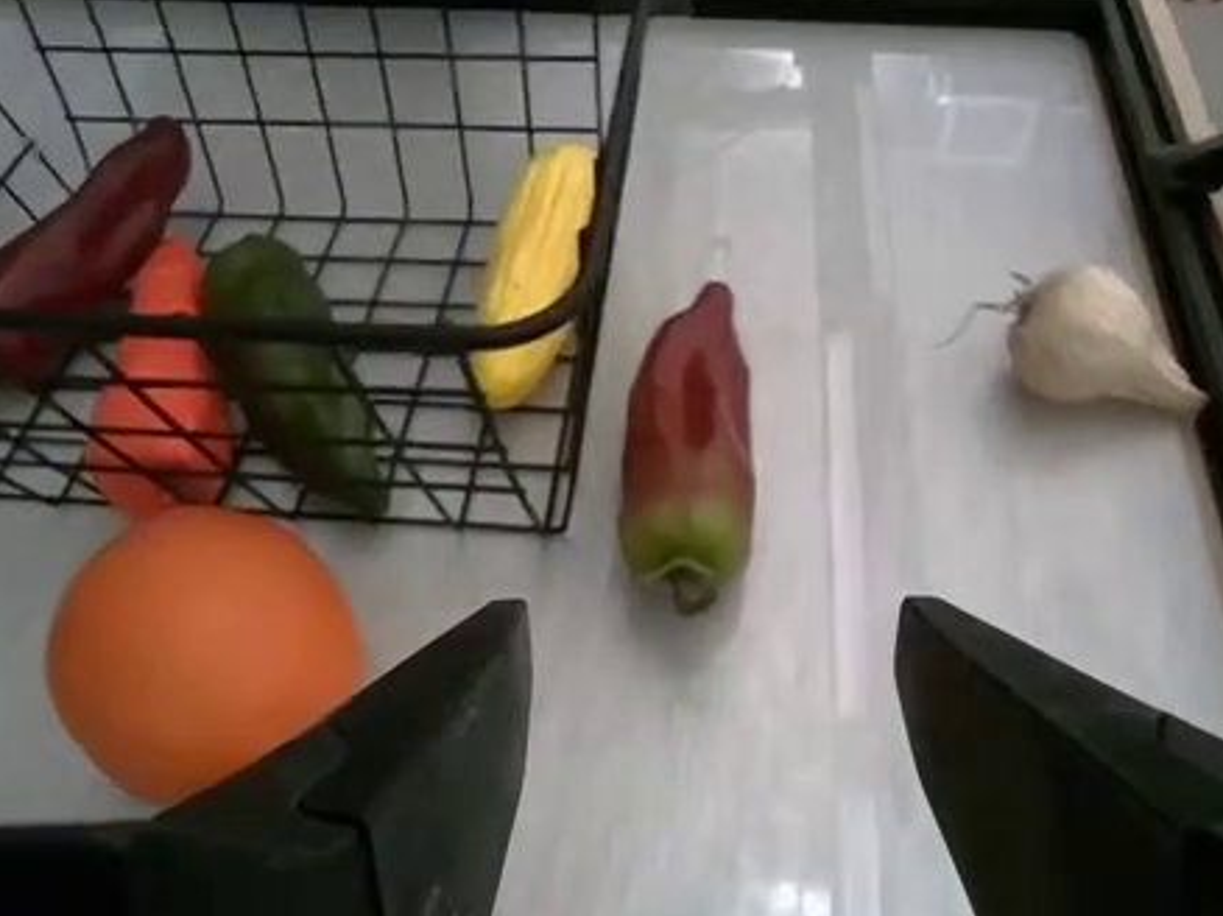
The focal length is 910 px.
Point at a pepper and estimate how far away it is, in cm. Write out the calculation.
Position in the image: (685, 464)
Edges: (627, 444), (749, 450)
Span in the image = √((749 - 627)² + (450 - 444)²) = 122 px
Actual span ≈ 3.8 cm
Depth = focal length · actual span / span in the image = 910 · 3.8 / 122 = 28.3 cm
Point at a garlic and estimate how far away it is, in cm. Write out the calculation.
Position in the image: (1087, 347)
Edges: (1099, 397), (1113, 272)
Span in the image = √((1113 - 1099)² + (397 - 272)²) = 126 px
Actual span ≈ 4.1 cm
Depth = focal length · actual span / span in the image = 910 · 4.1 / 126 = 29.6 cm
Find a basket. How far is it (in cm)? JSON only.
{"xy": [344, 152], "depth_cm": 42.4}
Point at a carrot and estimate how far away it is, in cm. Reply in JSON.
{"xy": [163, 442], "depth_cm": 27.8}
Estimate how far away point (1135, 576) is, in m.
0.28
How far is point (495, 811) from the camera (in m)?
0.09
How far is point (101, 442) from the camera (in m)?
0.28
